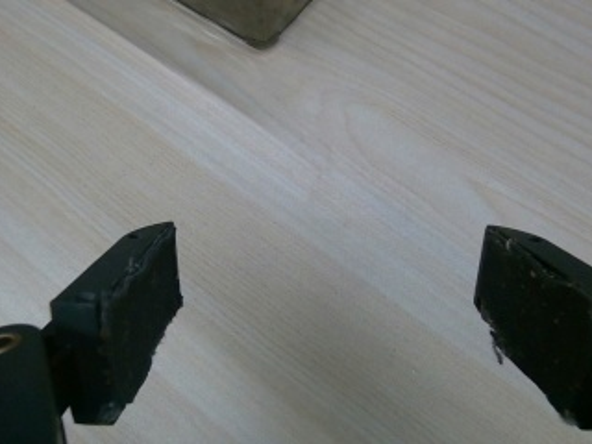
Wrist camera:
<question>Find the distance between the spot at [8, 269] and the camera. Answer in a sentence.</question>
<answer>The depth is 17.3 cm.</answer>
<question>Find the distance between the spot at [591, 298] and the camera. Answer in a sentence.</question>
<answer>The depth is 6.4 cm.</answer>
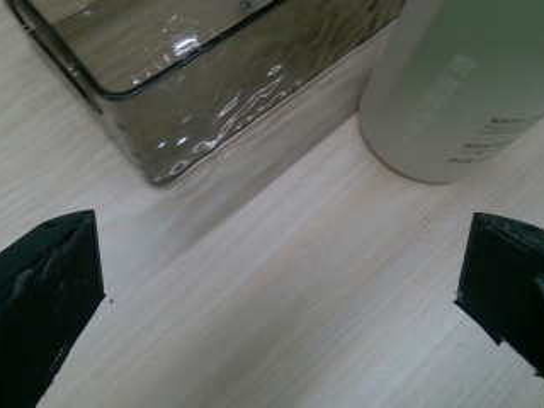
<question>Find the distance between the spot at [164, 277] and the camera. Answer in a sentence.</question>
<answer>The depth is 18.0 cm.</answer>
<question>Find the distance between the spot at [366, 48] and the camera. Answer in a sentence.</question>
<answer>The depth is 24.5 cm.</answer>
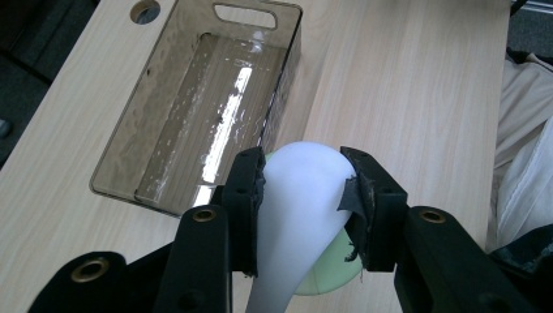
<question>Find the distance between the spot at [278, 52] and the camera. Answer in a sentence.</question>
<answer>The depth is 39.3 cm.</answer>
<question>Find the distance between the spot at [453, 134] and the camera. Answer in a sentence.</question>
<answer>The depth is 34.1 cm.</answer>
